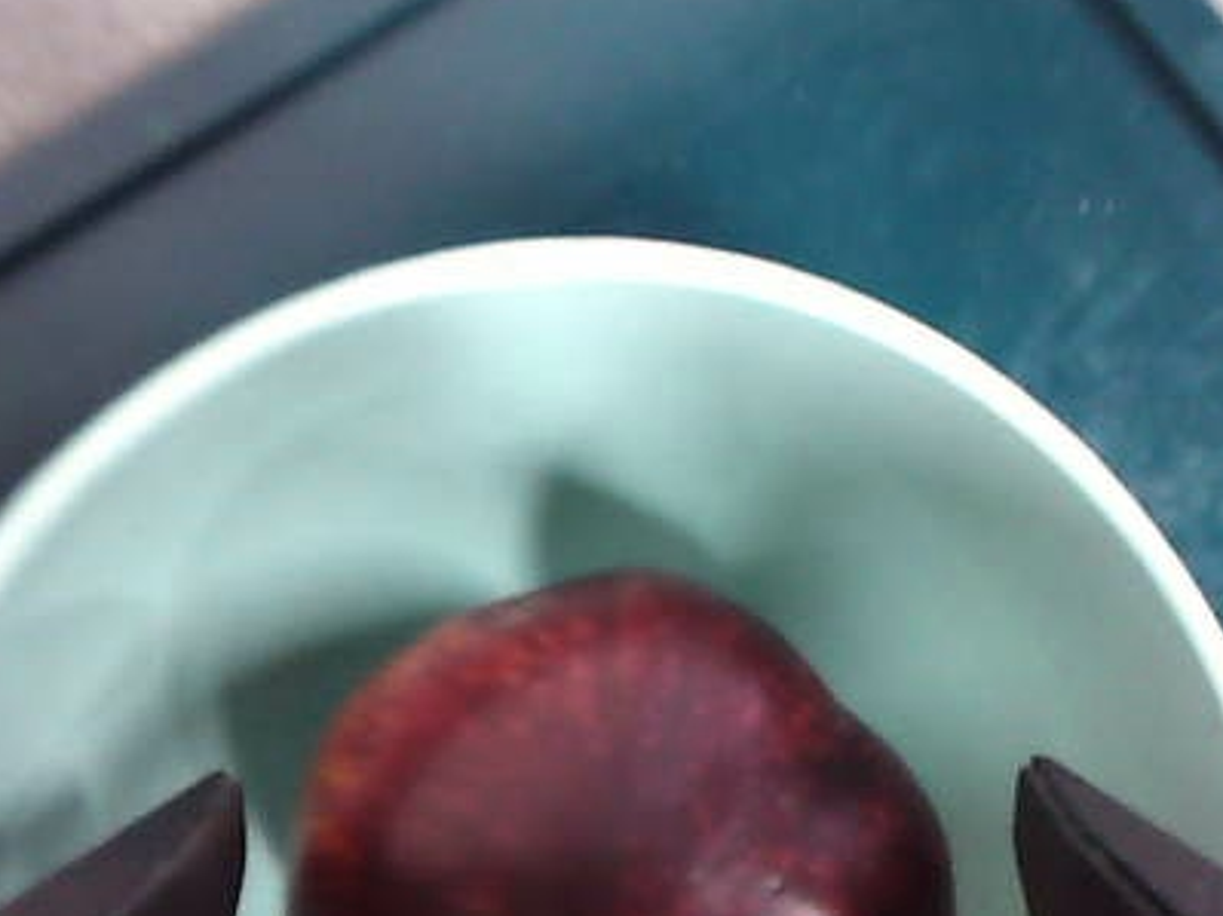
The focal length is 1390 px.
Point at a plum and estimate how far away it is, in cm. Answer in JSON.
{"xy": [620, 893], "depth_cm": 10.4}
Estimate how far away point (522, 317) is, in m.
0.13
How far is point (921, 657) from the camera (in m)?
0.16
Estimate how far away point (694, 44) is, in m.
0.19
